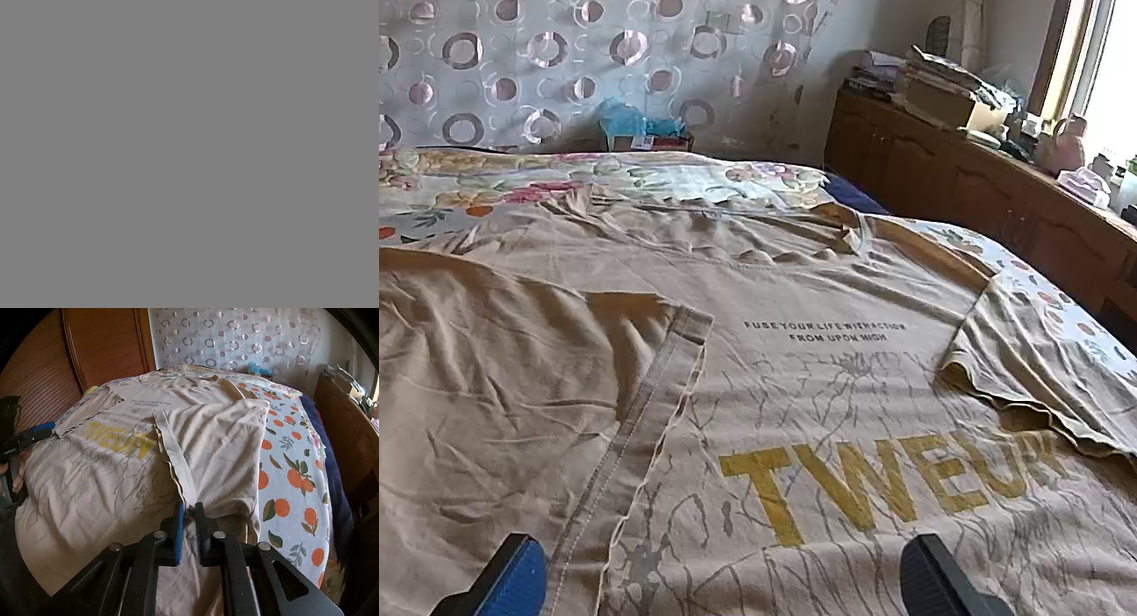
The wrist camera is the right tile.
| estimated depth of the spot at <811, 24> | 2.0 m |
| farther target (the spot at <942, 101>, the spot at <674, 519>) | the spot at <942, 101> |
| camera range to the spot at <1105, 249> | 1.2 m |
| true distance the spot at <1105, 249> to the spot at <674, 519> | 1.4 m |
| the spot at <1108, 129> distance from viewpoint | 1.6 m |
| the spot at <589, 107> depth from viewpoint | 1.9 m |
